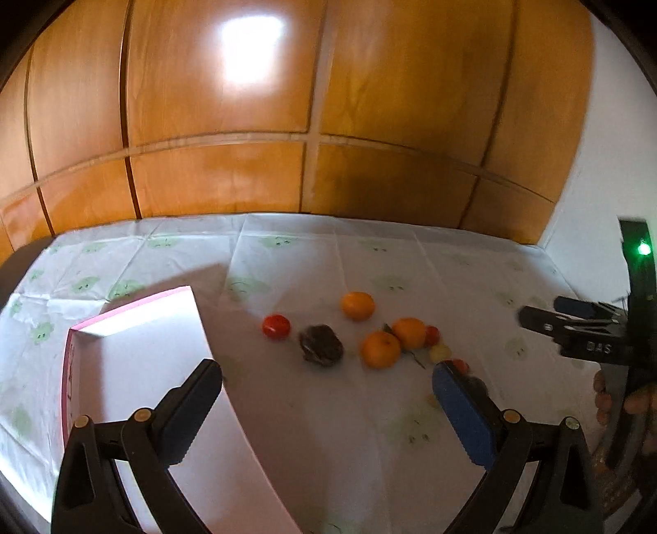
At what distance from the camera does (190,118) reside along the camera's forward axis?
1.061 ft

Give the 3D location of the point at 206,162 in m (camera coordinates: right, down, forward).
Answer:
(-0.222, -0.228, 0.388)

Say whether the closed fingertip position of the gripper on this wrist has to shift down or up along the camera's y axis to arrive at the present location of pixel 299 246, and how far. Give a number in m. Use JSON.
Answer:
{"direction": "up", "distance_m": 0.097}

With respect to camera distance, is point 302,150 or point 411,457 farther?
point 302,150

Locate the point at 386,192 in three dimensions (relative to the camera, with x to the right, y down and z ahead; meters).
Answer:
(0.121, -0.189, 0.476)

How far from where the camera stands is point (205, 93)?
0.299 metres

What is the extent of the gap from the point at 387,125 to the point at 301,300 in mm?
348

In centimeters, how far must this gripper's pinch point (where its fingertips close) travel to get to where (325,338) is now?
11.0

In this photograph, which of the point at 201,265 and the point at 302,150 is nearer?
the point at 201,265

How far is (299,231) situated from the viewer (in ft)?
1.394

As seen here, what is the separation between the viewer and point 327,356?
8.93 inches

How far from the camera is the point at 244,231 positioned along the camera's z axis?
15.92 inches

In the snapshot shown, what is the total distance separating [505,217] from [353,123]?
0.473 metres

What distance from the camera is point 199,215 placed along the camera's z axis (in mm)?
440

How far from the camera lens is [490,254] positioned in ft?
1.593

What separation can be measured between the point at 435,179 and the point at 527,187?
31.1 cm

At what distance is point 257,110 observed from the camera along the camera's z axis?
340 mm

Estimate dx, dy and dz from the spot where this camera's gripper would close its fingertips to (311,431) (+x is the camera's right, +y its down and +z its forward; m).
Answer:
(-0.012, 0.091, 0.061)

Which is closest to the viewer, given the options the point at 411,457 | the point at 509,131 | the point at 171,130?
the point at 411,457

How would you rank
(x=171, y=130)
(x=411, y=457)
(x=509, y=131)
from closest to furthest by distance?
1. (x=411, y=457)
2. (x=171, y=130)
3. (x=509, y=131)

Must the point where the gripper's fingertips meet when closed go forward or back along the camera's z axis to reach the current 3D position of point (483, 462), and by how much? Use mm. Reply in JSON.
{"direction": "back", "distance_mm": 78}

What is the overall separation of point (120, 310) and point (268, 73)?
411 mm

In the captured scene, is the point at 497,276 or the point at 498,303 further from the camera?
the point at 497,276

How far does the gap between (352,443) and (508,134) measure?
0.647m

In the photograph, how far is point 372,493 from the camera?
15.3cm

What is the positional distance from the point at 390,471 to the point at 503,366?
215 mm

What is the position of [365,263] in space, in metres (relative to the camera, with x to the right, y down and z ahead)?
(0.060, -0.035, 0.385)
